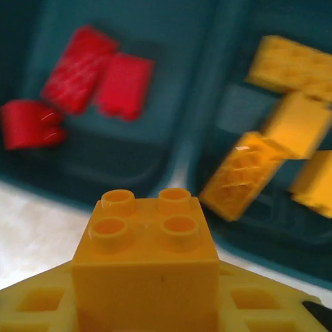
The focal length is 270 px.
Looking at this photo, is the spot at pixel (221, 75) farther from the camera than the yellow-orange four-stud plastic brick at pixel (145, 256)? yes
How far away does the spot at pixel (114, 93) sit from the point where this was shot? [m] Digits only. 0.202
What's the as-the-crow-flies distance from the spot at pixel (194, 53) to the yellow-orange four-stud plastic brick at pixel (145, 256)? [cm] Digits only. 20.8
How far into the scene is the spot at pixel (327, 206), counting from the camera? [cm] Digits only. 20.3
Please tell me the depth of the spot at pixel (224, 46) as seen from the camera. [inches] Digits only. 6.6
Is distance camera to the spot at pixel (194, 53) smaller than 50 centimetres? yes
